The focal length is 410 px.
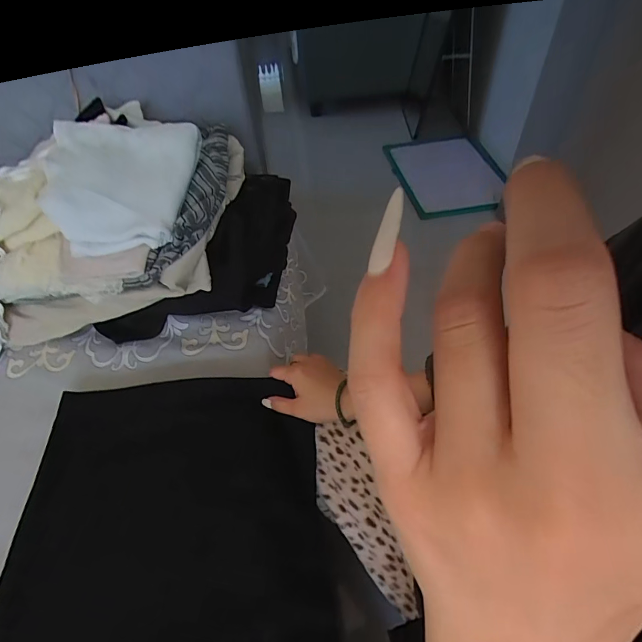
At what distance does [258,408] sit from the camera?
566 millimetres

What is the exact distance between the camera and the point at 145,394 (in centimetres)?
56.9

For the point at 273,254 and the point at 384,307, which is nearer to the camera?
the point at 384,307

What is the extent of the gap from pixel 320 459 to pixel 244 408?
125mm

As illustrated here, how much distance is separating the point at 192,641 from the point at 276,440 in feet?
0.738

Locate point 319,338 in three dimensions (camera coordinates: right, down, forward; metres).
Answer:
(-0.004, 0.058, 1.395)

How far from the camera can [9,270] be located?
0.583m

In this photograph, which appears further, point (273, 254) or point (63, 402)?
point (273, 254)

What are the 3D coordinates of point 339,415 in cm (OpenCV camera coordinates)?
(2.3, 11.7, 50.8)

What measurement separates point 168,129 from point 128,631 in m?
0.614

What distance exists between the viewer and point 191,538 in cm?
46.5

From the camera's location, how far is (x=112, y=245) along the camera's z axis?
0.528 m

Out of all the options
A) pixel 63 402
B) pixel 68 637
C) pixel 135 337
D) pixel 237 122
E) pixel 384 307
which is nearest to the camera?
pixel 384 307

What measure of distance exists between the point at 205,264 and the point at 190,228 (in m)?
0.056

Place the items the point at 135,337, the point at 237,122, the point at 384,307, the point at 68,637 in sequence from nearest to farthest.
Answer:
the point at 384,307 → the point at 68,637 → the point at 135,337 → the point at 237,122

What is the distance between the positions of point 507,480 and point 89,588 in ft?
1.709

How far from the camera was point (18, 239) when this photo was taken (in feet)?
1.998

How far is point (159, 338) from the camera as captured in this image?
658 millimetres

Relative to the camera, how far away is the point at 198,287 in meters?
0.570

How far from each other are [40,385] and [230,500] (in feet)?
1.188

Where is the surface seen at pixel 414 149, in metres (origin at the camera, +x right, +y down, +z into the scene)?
(0.484, -0.890, 2.122)

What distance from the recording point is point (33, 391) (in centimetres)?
62.0

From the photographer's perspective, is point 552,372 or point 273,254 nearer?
point 552,372
